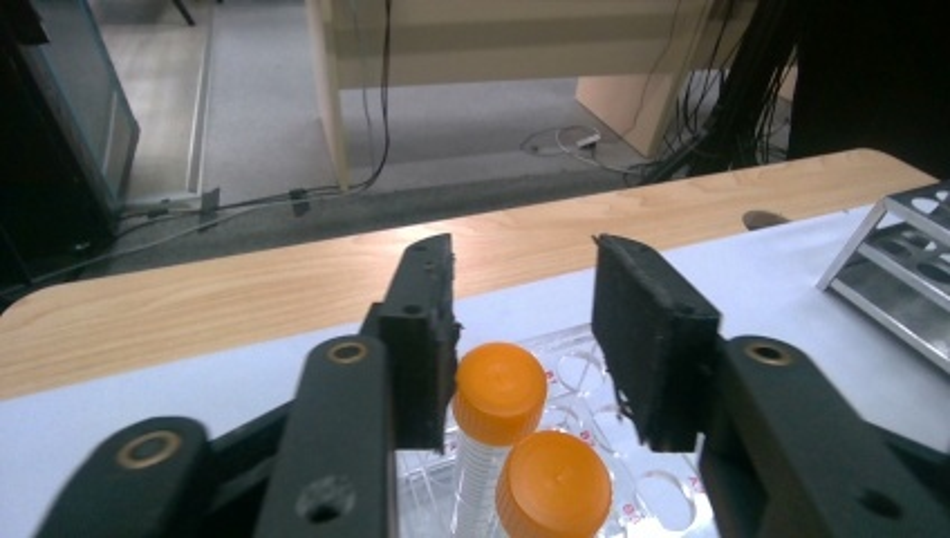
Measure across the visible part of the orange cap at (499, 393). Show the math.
Real size: about 2.2 cm
Edges: (499, 344), (499, 444)
Size in the image = 444 - 344 = 100 px
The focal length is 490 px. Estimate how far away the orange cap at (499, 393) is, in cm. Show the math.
Distance = focal length * real size / size in the image = 490 * 2.2 / 100 = 10.8 cm
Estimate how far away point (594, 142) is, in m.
1.923
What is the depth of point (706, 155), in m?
1.434
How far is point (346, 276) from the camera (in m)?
0.329
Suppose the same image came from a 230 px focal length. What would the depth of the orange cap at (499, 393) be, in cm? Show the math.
Distance = focal length * real size / size in the image = 230 * 2.2 / 100 = 5.1 cm
